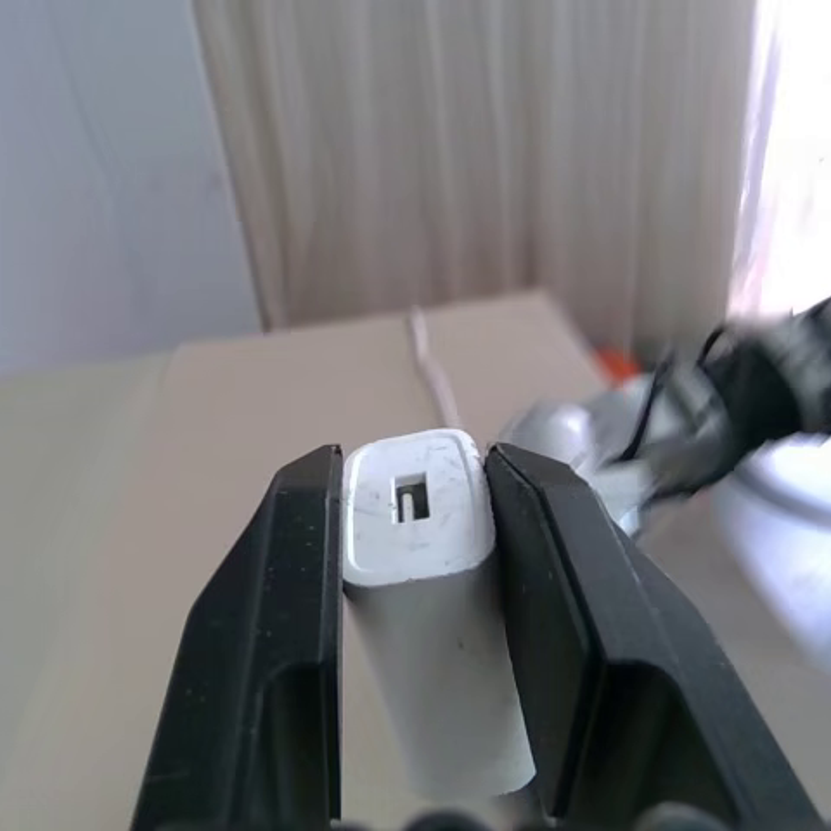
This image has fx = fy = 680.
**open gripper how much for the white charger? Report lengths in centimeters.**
1.8 centimetres

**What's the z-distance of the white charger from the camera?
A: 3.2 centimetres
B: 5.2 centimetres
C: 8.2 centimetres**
C

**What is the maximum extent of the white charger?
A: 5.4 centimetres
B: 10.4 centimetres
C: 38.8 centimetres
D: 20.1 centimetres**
A

